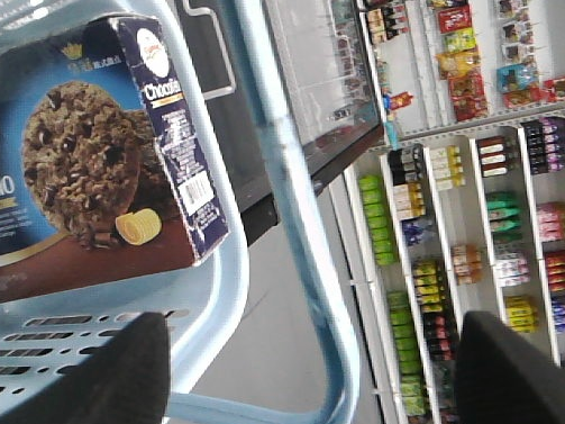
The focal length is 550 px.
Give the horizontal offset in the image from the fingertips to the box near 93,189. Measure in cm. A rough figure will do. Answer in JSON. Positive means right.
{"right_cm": -11}

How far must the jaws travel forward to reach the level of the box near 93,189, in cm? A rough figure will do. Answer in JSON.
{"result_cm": 16}

